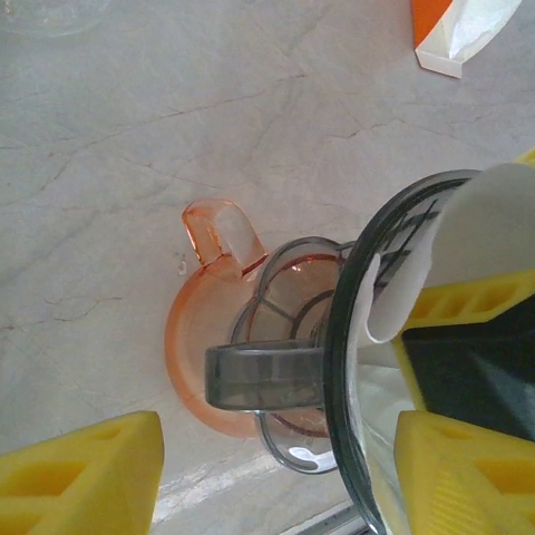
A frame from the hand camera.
If the gripper ignored the item closer to the image's bottom edge, which of the orange mug at (193, 346) or the filter at (505, 234) would it pick? Answer: The filter.
If this image were shown on a transparent display and viewed from its back, is the dripper at (271, 380) to the right or left of the filter at (505, 234)? Answer: Right.
Suppose the picture is rotated 270 degrees counterclockwise. Is the filter at (505, 234) then in the bottom or top half? Answer: Bottom.
